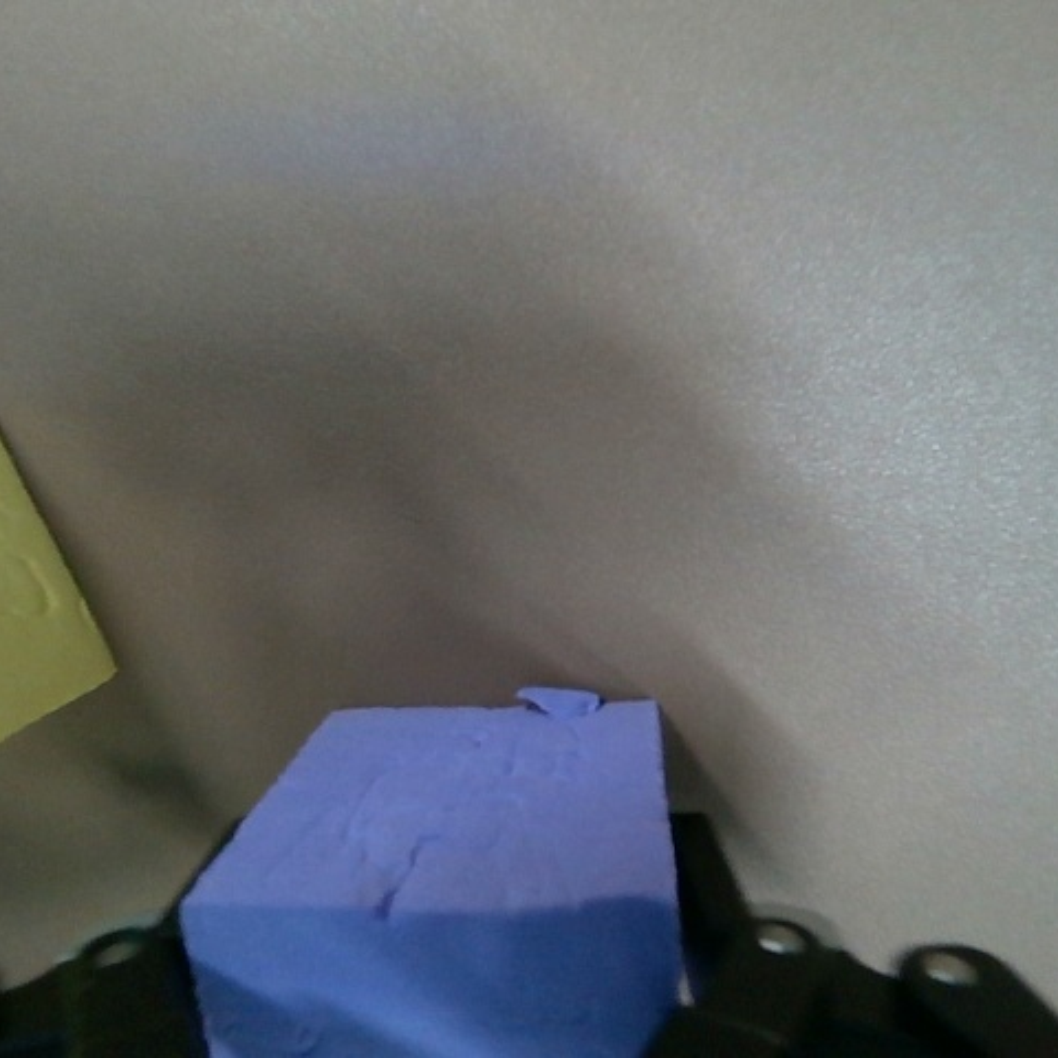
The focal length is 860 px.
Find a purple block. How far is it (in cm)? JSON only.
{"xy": [448, 887], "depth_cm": 10.2}
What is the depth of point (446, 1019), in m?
0.100
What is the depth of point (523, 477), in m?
0.147
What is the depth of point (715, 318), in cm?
13.7
